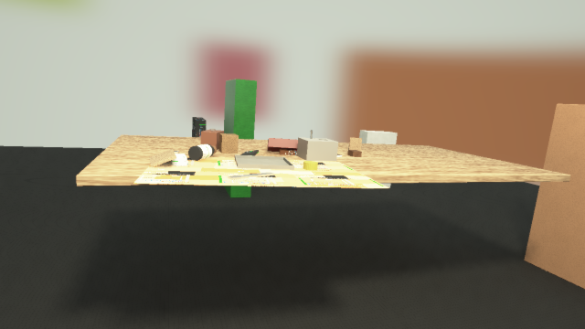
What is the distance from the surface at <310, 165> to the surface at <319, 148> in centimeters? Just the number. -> 21.7
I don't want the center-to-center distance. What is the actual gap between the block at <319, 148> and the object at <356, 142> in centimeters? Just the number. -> 17.3
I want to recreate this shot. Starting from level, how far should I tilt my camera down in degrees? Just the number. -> 10
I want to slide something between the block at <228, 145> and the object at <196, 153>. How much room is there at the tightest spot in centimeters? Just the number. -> 8.4
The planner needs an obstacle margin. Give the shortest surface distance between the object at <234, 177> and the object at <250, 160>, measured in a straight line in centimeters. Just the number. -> 7.0
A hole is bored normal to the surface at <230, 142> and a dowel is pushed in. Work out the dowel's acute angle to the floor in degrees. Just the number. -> 0
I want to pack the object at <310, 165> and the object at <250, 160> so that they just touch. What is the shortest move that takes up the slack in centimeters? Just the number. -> 3.7
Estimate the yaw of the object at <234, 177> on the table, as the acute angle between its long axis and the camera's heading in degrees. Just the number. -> 47
